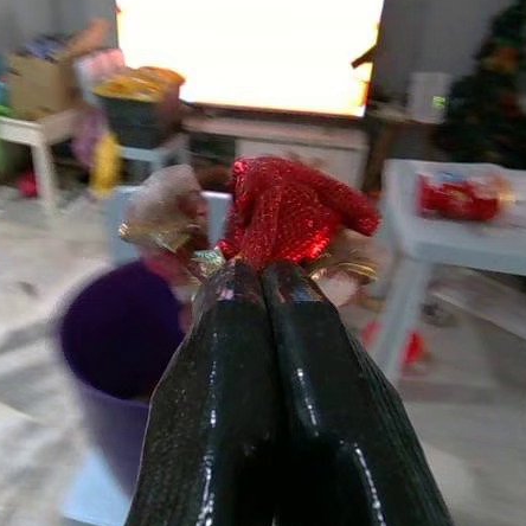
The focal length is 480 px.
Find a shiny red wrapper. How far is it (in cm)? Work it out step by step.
Pixel: (293, 210)
Edges: (232, 205), (374, 233)
Span in pixels = √((374 - 232)² + (233 - 205)²) = 145 px
Actual span ≈ 3.7 cm
Depth = focal length · actual span / span in pixels = 480 · 3.7 / 145 = 12.2 cm
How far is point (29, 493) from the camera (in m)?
0.980
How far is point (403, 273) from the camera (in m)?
1.026
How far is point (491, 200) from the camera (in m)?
0.991
